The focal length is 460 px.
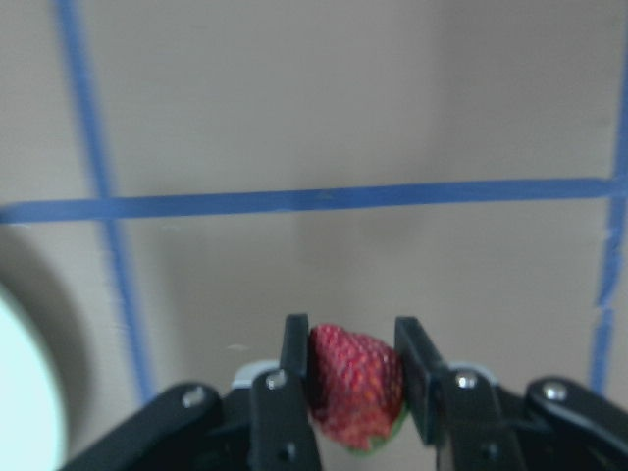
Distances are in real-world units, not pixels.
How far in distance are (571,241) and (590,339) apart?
5.3 centimetres

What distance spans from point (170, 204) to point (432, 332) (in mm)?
136

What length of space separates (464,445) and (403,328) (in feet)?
0.215

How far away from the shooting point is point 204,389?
0.358ft

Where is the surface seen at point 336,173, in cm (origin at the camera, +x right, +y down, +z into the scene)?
(0.6, -2.7, 20.1)

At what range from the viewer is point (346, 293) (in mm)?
216

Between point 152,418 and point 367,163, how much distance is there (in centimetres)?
13.6

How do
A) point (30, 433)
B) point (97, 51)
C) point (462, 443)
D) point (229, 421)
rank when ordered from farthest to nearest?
point (30, 433) > point (97, 51) > point (229, 421) > point (462, 443)

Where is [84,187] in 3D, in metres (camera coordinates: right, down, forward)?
(-0.104, -0.020, 0.200)

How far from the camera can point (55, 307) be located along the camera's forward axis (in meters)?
0.212

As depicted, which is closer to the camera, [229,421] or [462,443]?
[462,443]

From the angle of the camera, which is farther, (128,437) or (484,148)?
(484,148)

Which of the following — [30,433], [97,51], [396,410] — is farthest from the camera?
[30,433]

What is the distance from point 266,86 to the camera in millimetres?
191

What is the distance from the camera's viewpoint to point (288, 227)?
0.679ft

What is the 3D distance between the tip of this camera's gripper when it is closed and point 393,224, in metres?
0.068

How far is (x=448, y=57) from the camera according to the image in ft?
0.623

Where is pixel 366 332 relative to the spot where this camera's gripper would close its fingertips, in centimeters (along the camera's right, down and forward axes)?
(1.0, 0.9, 6.2)

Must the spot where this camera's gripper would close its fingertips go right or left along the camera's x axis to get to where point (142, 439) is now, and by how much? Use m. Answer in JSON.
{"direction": "left", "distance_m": 0.048}

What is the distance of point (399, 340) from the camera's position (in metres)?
0.146

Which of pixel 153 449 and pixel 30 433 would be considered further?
pixel 30 433

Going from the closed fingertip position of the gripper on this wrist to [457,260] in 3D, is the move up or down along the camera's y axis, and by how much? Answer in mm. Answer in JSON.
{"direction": "up", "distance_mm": 26}

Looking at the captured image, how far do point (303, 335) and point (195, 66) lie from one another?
11.9 centimetres

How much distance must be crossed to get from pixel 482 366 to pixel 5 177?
23.7 cm

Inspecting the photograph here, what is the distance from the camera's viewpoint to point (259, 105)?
193 millimetres

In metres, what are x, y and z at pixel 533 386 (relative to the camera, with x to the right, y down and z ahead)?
(0.050, 0.036, 0.108)

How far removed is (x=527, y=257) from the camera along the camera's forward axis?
21.5 centimetres
